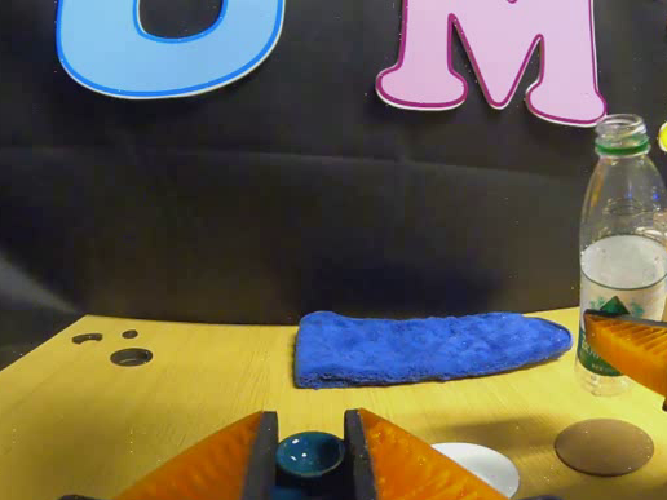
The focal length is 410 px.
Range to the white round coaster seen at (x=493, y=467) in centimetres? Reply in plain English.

The white round coaster seen at (x=493, y=467) sits about 19.6 cm away.

